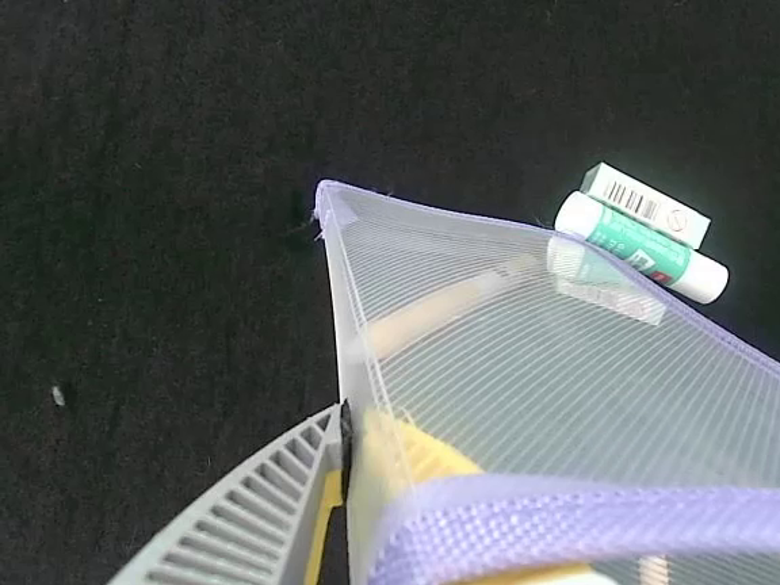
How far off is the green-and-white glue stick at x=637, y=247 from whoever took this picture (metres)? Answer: about 0.29 metres
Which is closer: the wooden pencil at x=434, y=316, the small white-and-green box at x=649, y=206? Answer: the wooden pencil
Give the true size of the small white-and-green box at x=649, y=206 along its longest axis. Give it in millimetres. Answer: about 64 millimetres
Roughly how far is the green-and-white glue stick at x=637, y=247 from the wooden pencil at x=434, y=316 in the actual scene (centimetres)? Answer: about 13 centimetres
